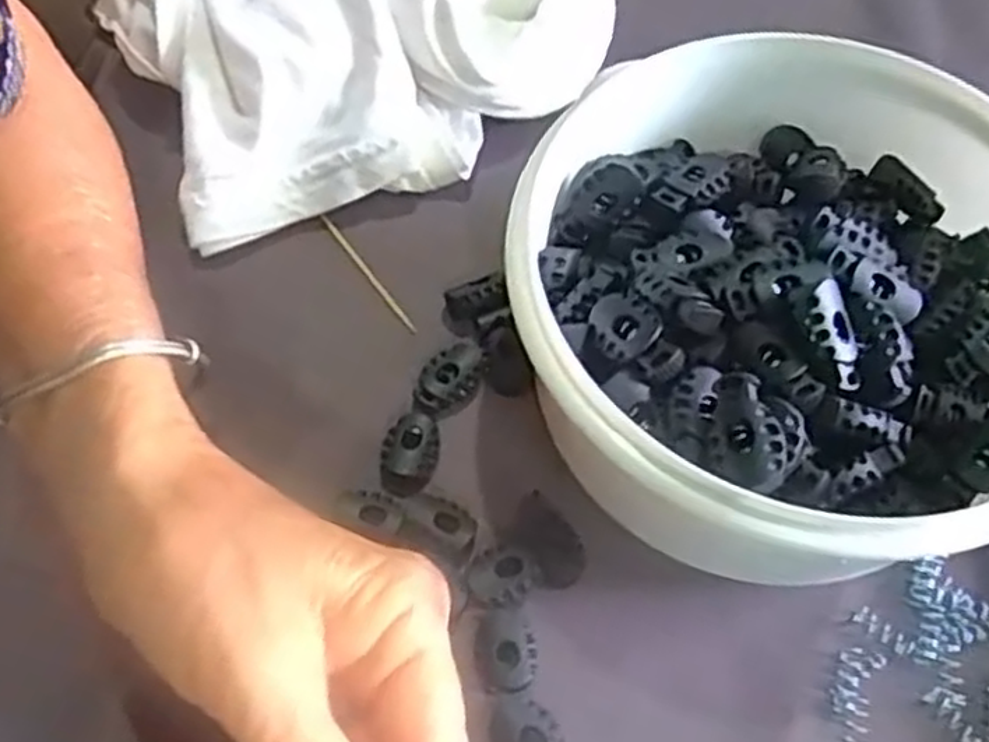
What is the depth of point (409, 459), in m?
0.279
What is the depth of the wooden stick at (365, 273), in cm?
32.1
